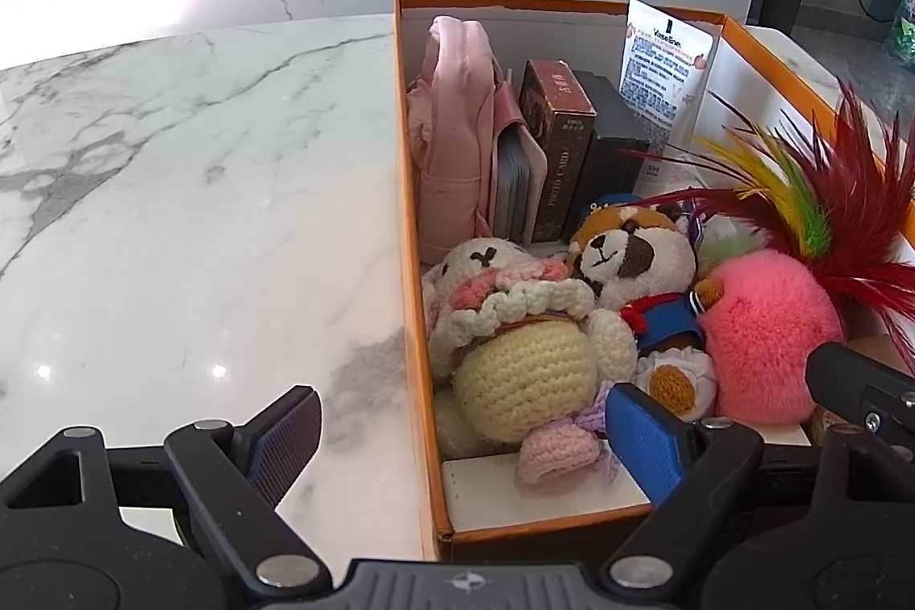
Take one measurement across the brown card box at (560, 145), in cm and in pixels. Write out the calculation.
Actual size ≈ 8.1 cm
Edges: (552, 60), (567, 207)
Size in the image = √((567 - 552)² + (207 - 60)²) = 148 px
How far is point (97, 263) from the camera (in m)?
0.316
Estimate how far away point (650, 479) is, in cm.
10.8
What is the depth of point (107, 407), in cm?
24.8
